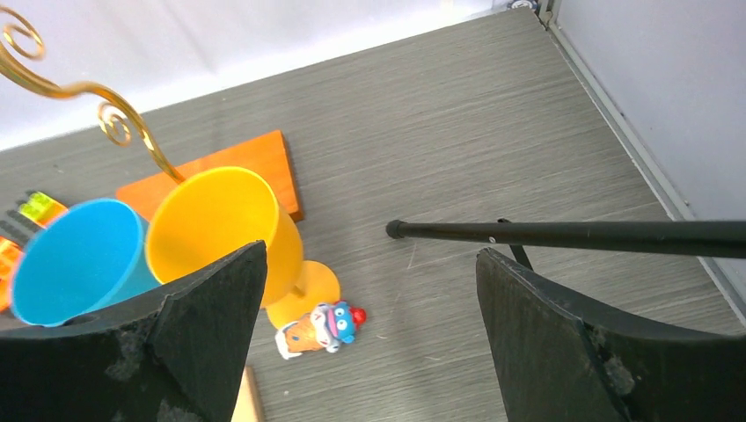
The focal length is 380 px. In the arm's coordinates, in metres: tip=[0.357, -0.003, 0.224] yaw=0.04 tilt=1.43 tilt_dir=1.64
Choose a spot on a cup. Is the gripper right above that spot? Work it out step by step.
Cup: pixel (81, 272)
Going straight down, the gripper lands at: (419, 356)
Offset right in the image ≈ -0.222 m
Offset up in the image ≈ 0.037 m
Image right, in the arm's axes = (cos(yaw), sin(yaw)) = (cos(0.04), sin(0.04)) = (0.999, 0.040)
Image up, in the arm's axes = (-sin(yaw), cos(yaw)) = (-0.040, 0.999)
Move = offset right * image right + offset up * image up = -0.222 * (0.999, 0.040) + 0.037 * (-0.040, 0.999) = (-0.223, 0.028) m
New position = tip + move = (0.357, -0.003) + (-0.223, 0.028) = (0.134, 0.025) m
Distance to move = sqrt((-0.223)^2 + 0.028^2) = 0.225 m
Lined up (within 0.02 m)? 0.225 >= 0.02, so no
